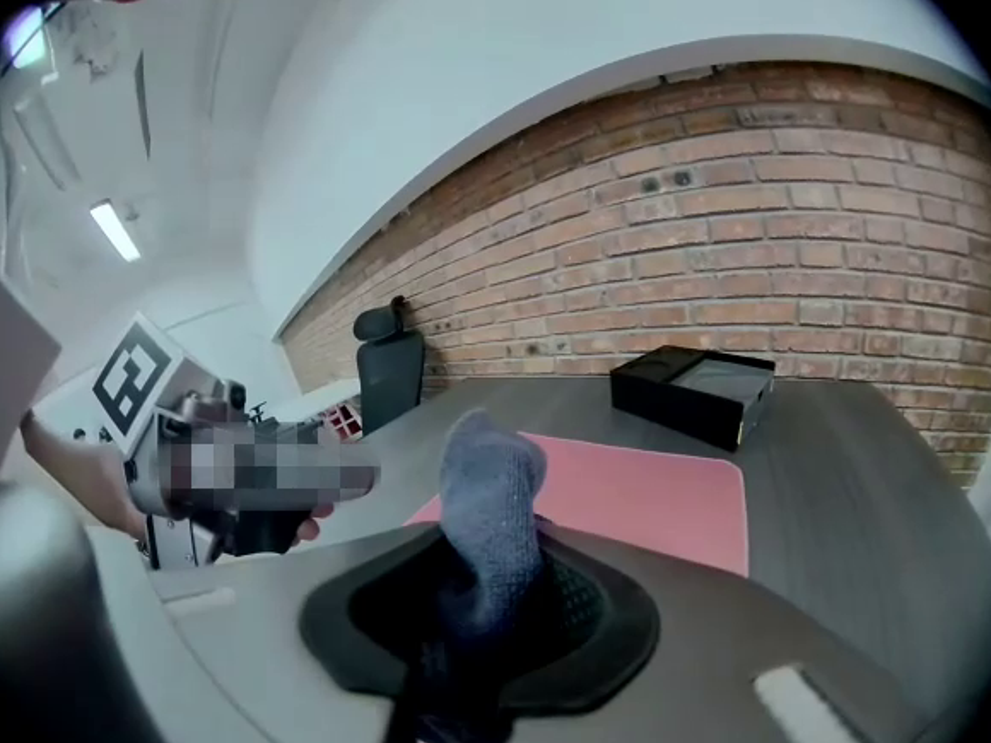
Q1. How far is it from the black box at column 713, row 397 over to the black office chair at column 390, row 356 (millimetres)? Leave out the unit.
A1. 1071

